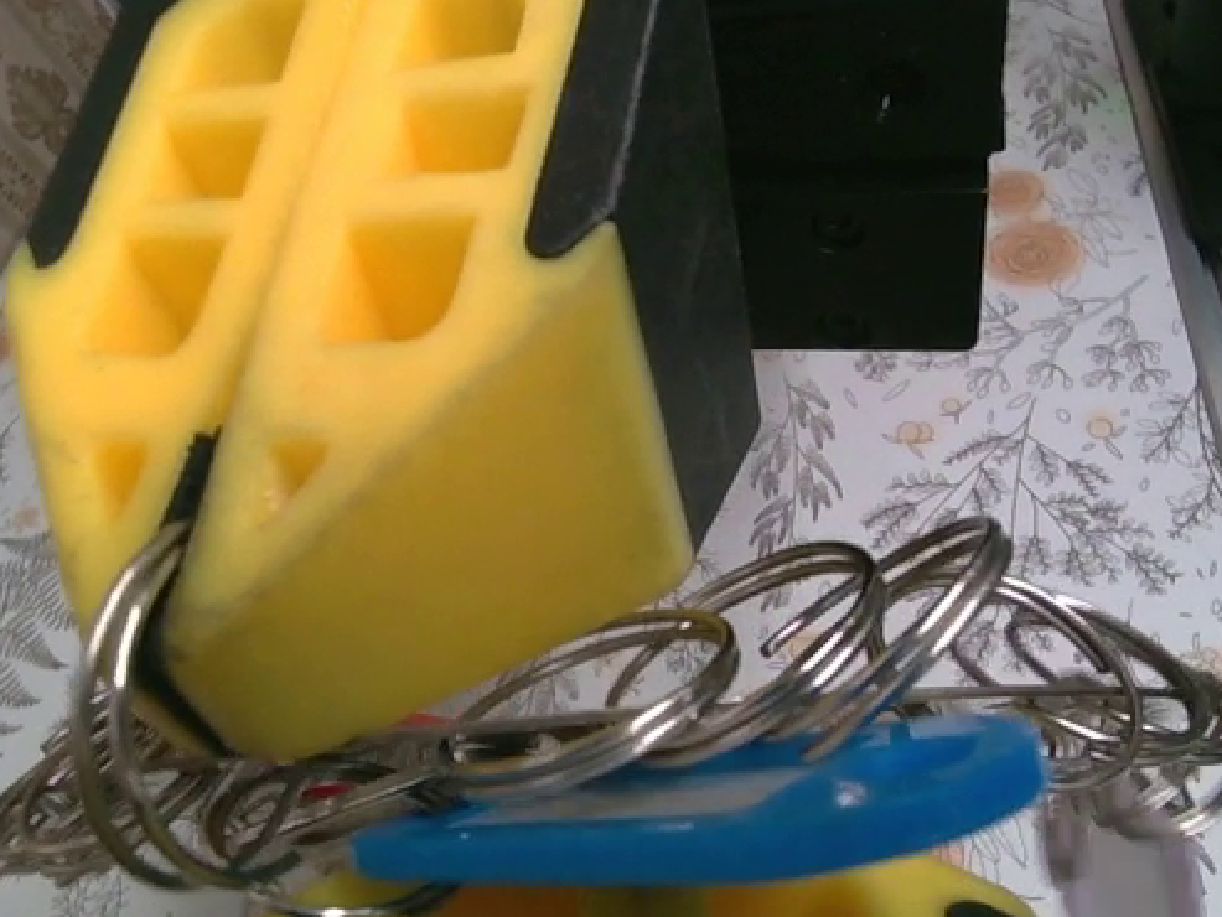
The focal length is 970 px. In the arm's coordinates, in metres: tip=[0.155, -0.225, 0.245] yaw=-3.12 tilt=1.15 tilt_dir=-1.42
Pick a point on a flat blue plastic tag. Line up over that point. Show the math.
Flat blue plastic tag: pixel (692, 826)
Going straight down, the gripper lands at: (641, 803)
Offset right in the picture ≈ 0.013 m
Offset up in the picture ≈ -0.014 m
Picture right, in the arm's axes = (cos(yaw), sin(yaw)) = (cos(-3.12), sin(-3.12)) = (-1.000, -0.022)
Picture up, in the arm's axes = (-sin(yaw), cos(yaw)) = (0.022, -1.000)
Move = offset right * picture right + offset up * picture up = 0.013 * (-1.000, -0.022) + (-0.014) * (0.022, -1.000) = (-0.013, 0.014) m
New position = tip + move = (0.155, -0.225) + (-0.013, 0.014) = (0.142, -0.211) m
Distance to move = sqrt((-0.013)^2 + 0.014^2) = 0.019 m
Lined up before moving (within 0.02 m)? 0.019 < 0.02, so yes
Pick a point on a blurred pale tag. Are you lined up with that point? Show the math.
Blurred pale tag: pixel (1124, 908)
Going straight down, the gripper lands at: (641, 803)
Offset right in the picture ≈ 0.073 m
Offset up in the picture ≈ 0.035 m (as if seen from straight overhead; perspective puts the point's pixel below the landing spot)
Picture right, in the arm's axes = (cos(yaw), sin(yaw)) = (cos(-3.12), sin(-3.12)) = (-1.000, -0.022)
Picture up, in the arm's axes = (-sin(yaw), cos(yaw)) = (0.022, -1.000)
Move = offset right * picture right + offset up * picture up = 0.073 * (-1.000, -0.022) + 0.035 * (0.022, -1.000) = (-0.072, -0.037) m
New position = tip + move = (0.155, -0.225) + (-0.072, -0.037) = (0.083, -0.262) m
Distance to move = sqrt((-0.072)^2 + (-0.037)^2) = 0.081 m
Lined up (within 0.02 m)? 0.081 >= 0.02, so no
